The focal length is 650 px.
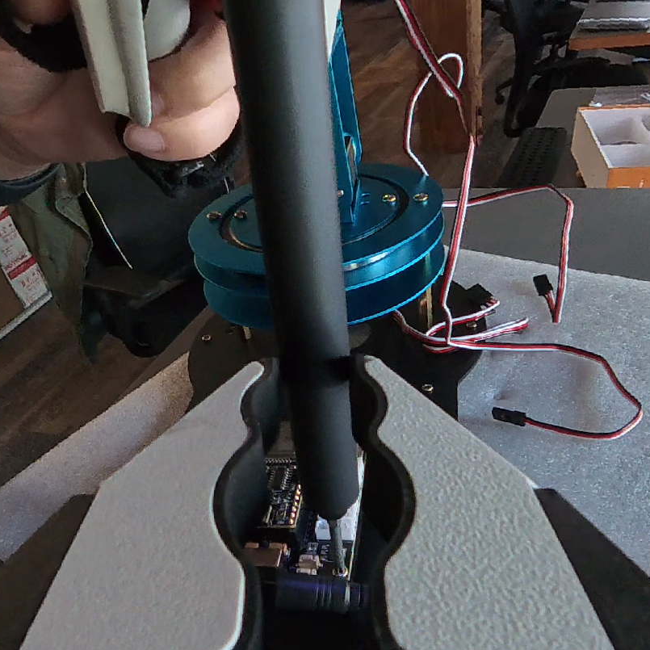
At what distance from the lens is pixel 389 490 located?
0.097m

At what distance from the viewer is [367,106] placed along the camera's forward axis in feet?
15.436

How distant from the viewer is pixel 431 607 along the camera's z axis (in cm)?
7.3

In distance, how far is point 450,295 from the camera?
36.8 centimetres

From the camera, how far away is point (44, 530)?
0.085 meters

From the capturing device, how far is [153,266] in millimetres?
1766

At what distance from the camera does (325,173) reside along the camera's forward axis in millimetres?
125

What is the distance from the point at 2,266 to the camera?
278.7cm

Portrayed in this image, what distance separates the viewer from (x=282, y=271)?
0.133 metres
